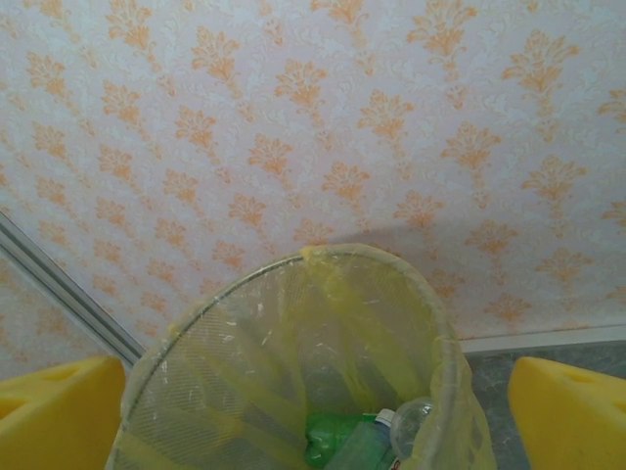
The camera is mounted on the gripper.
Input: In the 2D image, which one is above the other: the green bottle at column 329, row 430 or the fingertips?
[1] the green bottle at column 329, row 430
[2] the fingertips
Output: 2
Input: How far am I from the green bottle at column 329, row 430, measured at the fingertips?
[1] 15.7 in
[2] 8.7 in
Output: 1
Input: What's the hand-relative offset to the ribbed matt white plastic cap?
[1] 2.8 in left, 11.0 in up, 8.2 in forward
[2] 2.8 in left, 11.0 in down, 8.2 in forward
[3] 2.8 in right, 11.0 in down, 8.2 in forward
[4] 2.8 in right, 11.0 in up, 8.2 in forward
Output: 3
